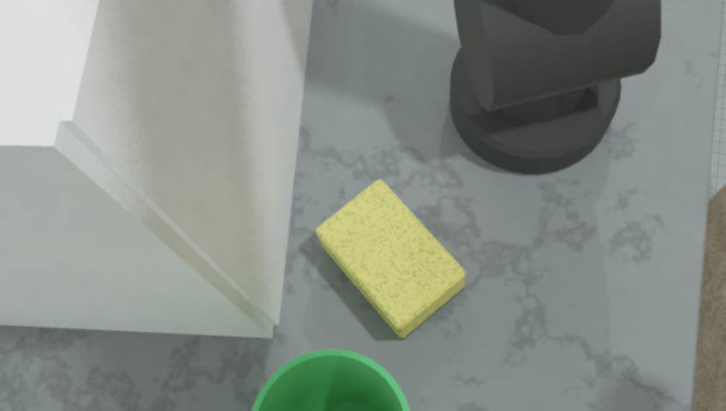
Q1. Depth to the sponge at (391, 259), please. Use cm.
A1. 46.2 cm

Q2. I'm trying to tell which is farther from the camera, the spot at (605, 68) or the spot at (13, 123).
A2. the spot at (605, 68)

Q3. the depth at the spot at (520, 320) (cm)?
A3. 48.1 cm

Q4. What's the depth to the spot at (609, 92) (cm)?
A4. 49.4 cm

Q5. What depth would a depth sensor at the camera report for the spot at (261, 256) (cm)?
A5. 44.3 cm

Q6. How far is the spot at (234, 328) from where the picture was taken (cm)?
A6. 46.7 cm

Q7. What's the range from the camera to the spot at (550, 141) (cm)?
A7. 48.6 cm

